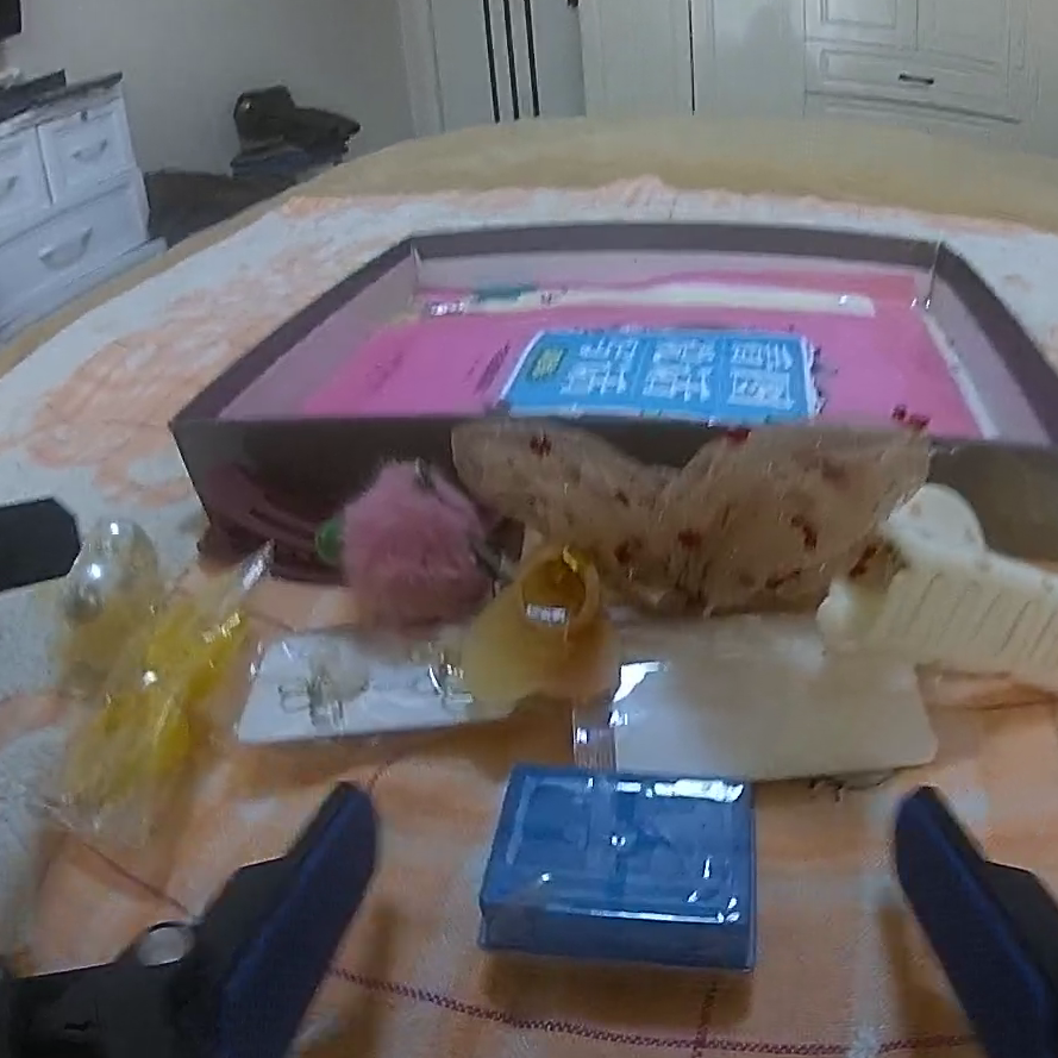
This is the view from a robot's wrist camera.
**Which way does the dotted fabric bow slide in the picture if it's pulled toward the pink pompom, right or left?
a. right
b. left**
b

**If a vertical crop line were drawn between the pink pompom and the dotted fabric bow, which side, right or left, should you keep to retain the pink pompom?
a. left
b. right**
a

